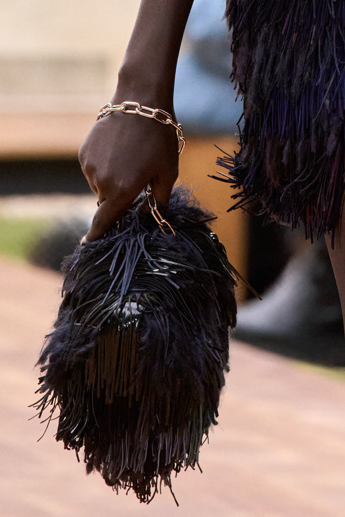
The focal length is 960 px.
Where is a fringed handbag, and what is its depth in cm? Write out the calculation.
Location: (142, 345)
Edge pixels: (114, 487), (173, 189)
Apparent size = √((173 - 114)² + (487 - 189)²) = 304 px
Physical size ≈ 28.0 cm
Distance = focal length × physical size / apparent size = 960 × 28.0 / 304 = 88.4 cm
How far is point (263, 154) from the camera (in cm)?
84.8
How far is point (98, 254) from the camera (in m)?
0.90
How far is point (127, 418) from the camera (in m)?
0.87
